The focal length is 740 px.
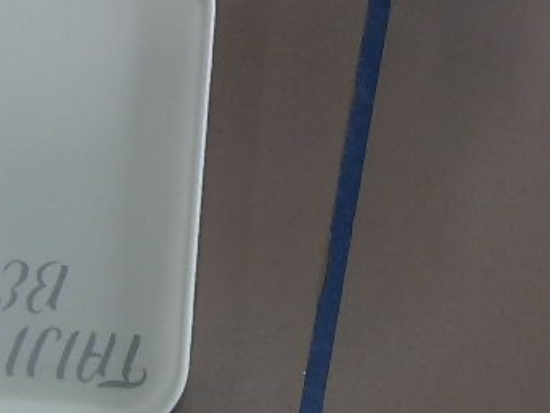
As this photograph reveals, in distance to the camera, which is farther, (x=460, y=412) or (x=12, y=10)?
(x=460, y=412)

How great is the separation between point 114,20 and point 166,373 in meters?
0.162

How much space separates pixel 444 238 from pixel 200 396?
0.133 meters

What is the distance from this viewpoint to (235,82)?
0.333 m

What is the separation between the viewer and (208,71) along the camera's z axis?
32.9cm

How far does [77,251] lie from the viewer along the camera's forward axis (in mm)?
338

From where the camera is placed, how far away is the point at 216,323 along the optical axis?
0.344 metres

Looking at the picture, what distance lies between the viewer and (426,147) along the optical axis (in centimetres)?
33.8

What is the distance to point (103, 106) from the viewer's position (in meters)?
0.332

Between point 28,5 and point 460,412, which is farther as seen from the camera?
point 460,412

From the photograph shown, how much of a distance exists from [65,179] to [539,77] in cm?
22.0

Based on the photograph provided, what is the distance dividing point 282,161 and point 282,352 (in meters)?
0.088

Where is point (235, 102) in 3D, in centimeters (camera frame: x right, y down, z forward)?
(-1.8, -4.7, 33.4)

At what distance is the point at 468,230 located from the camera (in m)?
0.343

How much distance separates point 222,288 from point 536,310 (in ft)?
0.474

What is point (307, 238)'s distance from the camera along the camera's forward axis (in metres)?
0.341

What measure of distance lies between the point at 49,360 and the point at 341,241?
5.68 inches

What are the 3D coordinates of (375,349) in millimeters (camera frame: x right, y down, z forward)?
(46, 66, 347)

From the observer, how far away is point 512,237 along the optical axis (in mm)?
344

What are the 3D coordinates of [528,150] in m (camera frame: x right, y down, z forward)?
(0.115, -0.026, 0.340)
